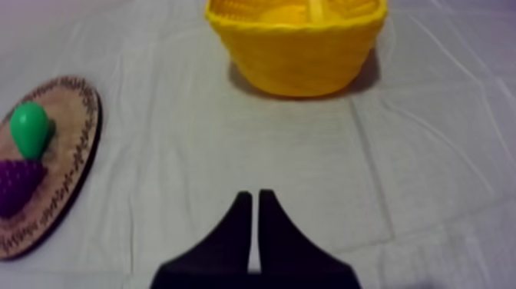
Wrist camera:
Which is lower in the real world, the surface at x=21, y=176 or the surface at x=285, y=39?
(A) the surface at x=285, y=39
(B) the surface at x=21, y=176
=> B
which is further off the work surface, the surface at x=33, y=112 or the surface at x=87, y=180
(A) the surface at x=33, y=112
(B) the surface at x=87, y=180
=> A
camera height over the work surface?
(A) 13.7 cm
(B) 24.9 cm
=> B
